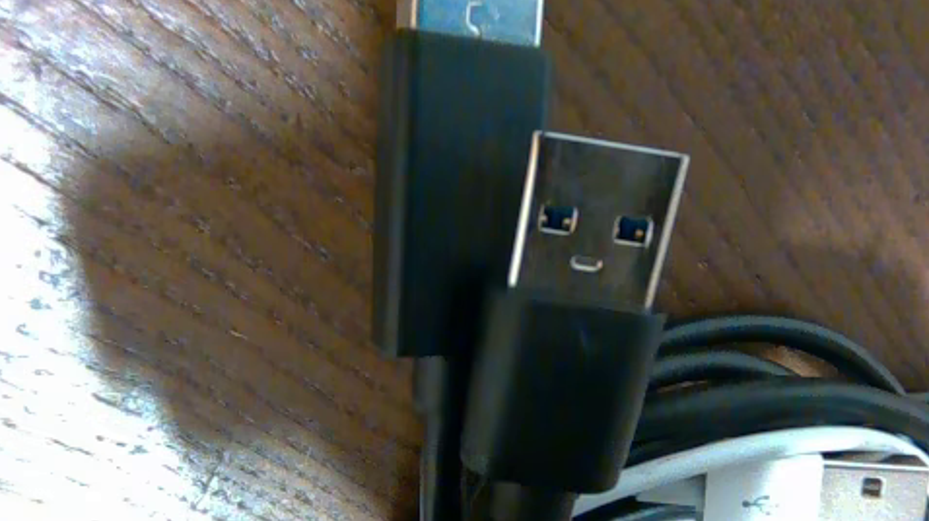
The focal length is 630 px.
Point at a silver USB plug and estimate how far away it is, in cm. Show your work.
Position in the image: (603, 189)
Edges: (583, 300), (611, 143)
Apparent size = sqrt((611 - 583)^2 + (300 - 143)^2) = 159 px
Actual size ≈ 1.4 cm
Depth = focal length * actual size / apparent size = 630 * 1.4 / 159 = 5.5 cm
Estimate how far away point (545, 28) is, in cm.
6.4
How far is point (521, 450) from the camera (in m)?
0.060
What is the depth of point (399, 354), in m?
0.061
